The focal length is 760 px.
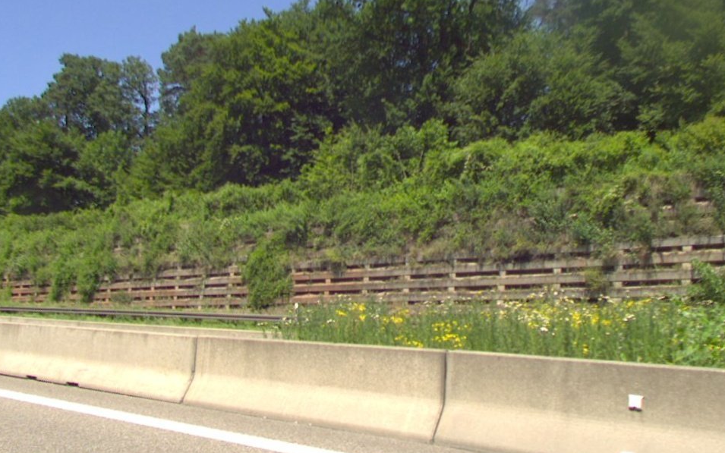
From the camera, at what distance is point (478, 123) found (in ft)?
171

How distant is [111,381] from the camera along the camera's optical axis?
9734 millimetres

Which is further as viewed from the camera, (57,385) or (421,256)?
(421,256)

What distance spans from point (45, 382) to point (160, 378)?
2485 millimetres

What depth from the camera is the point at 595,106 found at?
171 ft

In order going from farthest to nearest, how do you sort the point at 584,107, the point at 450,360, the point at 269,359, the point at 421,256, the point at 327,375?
the point at 584,107, the point at 421,256, the point at 269,359, the point at 327,375, the point at 450,360

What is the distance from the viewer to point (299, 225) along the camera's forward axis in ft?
131

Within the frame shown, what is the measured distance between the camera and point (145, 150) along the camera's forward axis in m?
77.0

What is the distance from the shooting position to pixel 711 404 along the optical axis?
5.53 metres

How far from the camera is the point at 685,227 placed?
28.3 meters

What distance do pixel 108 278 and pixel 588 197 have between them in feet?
106

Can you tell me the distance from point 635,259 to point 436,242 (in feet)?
29.3

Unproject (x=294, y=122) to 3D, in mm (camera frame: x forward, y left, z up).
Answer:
(67960, 6103, 9027)

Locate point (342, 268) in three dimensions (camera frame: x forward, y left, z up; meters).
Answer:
(37.29, 1.03, -2.02)

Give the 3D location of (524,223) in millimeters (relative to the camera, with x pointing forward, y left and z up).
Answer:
(32227, -6721, 82)

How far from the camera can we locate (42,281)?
54.2 meters

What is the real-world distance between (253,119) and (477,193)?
38805mm

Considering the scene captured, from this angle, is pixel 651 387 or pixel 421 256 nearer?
pixel 651 387

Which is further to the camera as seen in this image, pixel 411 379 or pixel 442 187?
pixel 442 187

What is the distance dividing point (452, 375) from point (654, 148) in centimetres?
2579

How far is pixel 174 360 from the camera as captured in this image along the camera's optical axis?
9163mm

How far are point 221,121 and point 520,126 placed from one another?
2658 centimetres

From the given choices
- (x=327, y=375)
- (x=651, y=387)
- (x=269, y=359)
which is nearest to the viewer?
(x=651, y=387)
